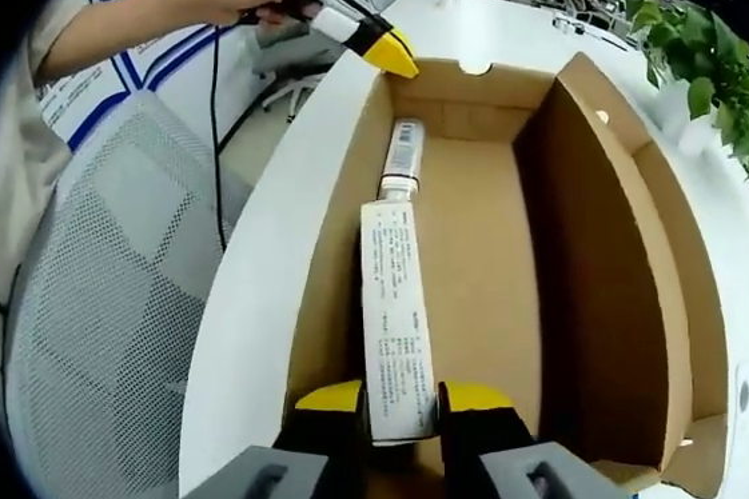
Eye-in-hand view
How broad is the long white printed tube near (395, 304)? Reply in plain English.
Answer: The true width of the long white printed tube near (395, 304) is 2.7cm.
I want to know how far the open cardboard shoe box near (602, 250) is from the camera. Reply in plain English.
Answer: In this image, the depth of the open cardboard shoe box near (602, 250) is roughly 13.8cm.
